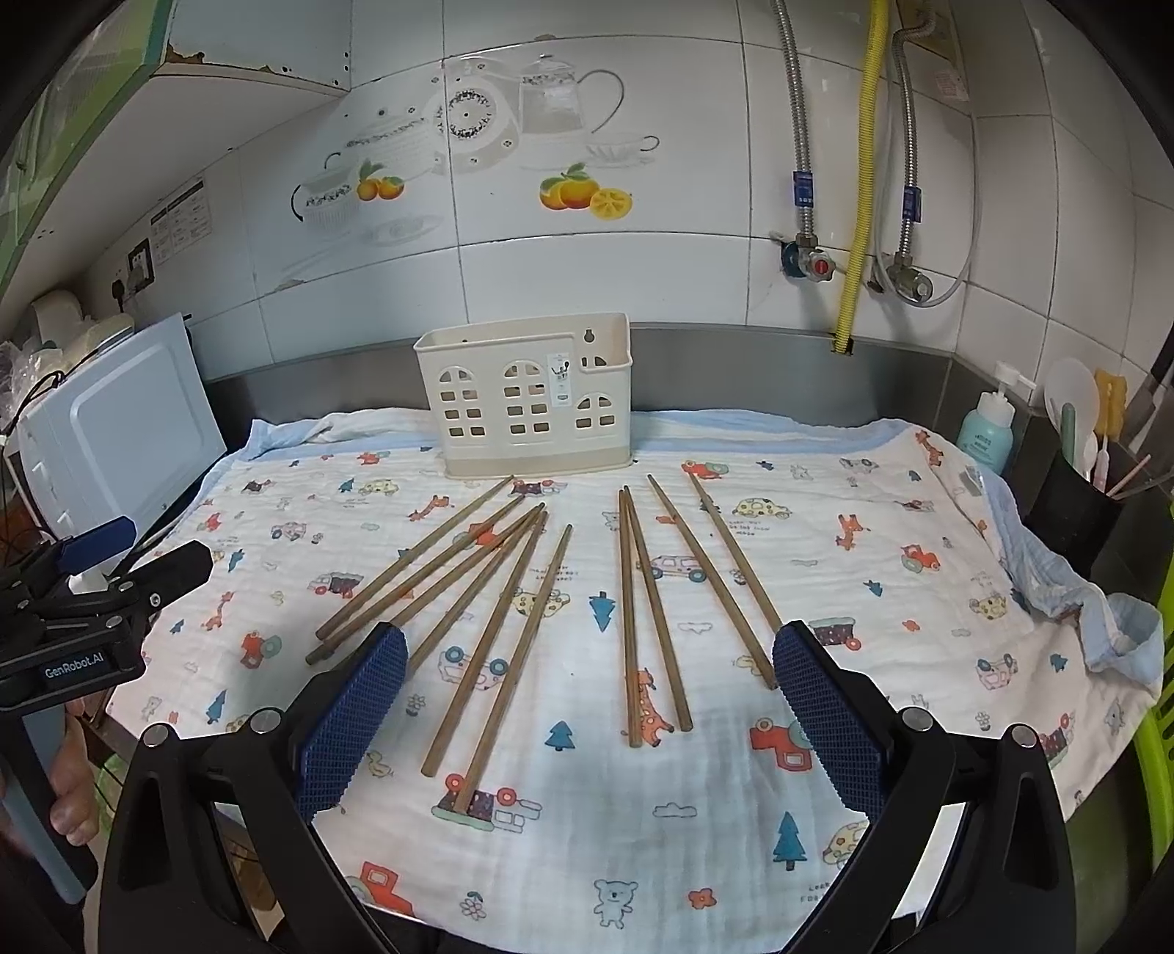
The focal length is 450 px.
The cream plastic utensil holder is approximately 18.8 centimeters in width.
The cream plastic utensil holder lies at roughly 39.5 centimeters from the camera.
